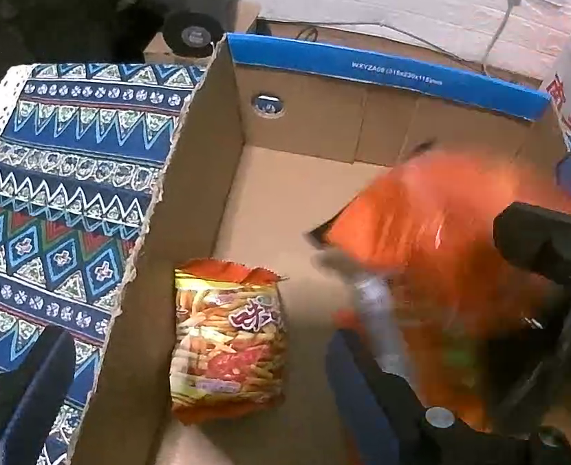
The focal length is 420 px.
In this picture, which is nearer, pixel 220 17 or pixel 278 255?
pixel 278 255

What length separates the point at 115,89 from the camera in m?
0.350

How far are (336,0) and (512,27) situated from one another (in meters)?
0.409

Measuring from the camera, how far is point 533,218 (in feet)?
0.340

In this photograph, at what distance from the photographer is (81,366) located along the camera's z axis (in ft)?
0.842

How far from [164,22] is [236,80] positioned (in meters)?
0.540

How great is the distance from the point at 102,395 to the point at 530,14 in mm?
994

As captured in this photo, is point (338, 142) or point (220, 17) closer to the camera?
point (338, 142)

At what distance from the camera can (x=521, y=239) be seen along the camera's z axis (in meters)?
0.109

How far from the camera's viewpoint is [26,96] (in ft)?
1.148

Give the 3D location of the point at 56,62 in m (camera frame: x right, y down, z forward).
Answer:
(-0.320, -0.248, 0.507)

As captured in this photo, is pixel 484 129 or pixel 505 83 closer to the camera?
pixel 505 83

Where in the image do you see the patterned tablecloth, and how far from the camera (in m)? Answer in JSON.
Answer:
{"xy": [36, 238], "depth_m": 0.294}

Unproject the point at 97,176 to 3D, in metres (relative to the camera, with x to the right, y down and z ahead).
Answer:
(-0.154, -0.047, 0.322)

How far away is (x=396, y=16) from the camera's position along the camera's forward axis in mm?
828

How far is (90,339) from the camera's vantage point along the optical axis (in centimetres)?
26.8

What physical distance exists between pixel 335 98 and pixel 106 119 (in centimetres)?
20.6

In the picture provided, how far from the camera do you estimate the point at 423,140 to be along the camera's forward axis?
29.3cm

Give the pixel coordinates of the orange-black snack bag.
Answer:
[442, 252]
